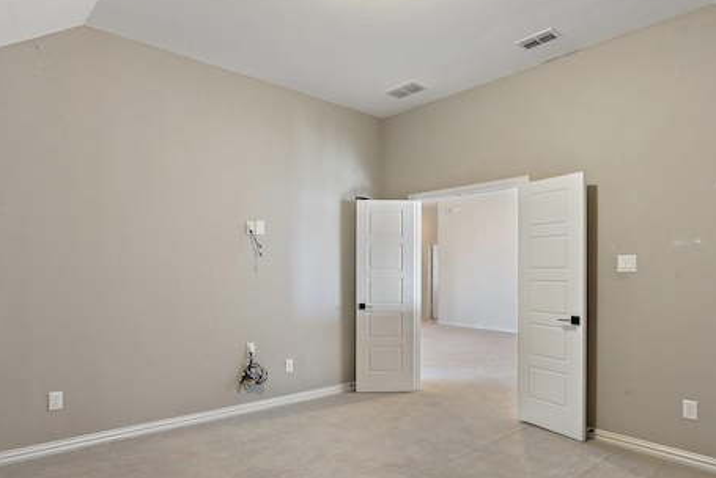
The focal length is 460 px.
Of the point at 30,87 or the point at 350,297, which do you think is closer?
the point at 30,87

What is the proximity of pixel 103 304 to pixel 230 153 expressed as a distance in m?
1.64

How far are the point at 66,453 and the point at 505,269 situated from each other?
8.82 m

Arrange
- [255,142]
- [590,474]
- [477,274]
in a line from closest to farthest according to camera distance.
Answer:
[590,474]
[255,142]
[477,274]

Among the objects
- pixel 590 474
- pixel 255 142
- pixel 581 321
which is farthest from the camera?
pixel 255 142

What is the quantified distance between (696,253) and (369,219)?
280cm

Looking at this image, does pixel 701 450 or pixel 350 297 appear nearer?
pixel 701 450

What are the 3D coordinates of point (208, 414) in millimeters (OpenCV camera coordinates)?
(-1259, 1479, 3752)

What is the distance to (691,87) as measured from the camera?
10.6ft

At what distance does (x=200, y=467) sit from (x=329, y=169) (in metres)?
3.08

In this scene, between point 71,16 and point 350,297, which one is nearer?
point 71,16

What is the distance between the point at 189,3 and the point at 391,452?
129 inches

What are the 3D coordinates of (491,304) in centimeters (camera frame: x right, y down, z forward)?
(296, 147, 1023)

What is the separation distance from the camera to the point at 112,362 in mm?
3313

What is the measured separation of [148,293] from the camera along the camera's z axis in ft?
11.6

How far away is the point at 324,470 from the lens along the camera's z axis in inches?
110

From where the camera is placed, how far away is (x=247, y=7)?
10.3ft

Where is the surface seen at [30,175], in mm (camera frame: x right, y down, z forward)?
(-2187, -419, 3077)

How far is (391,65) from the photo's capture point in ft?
13.2

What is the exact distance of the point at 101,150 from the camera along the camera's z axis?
11.1 feet

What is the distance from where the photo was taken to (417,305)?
192 inches

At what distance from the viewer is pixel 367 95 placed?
4.73 metres

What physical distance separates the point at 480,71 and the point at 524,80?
0.38m
